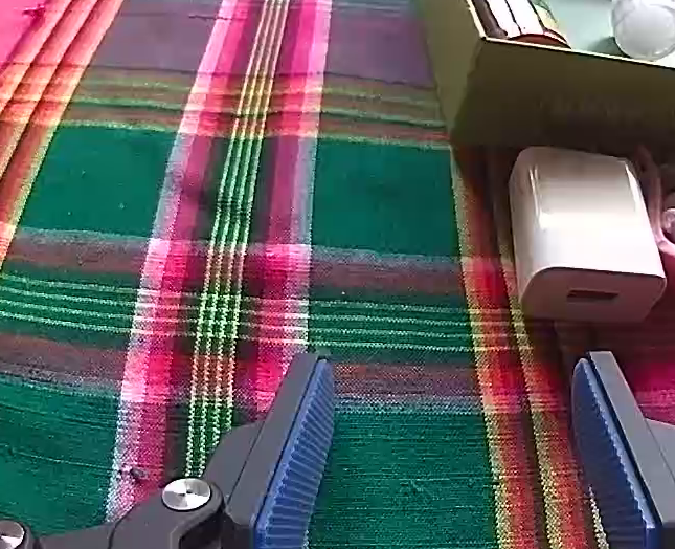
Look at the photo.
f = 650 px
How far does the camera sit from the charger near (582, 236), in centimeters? Estimated at 13.7 centimeters.
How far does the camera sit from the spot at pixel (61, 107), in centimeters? Estimated at 17.4 centimeters.
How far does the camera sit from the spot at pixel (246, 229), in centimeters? Estimated at 15.5 centimeters.
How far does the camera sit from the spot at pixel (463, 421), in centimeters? Estimated at 13.1 centimeters.
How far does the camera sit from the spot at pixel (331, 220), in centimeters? Estimated at 15.9 centimeters.
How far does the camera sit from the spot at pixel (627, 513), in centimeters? Estimated at 7.9 centimeters.
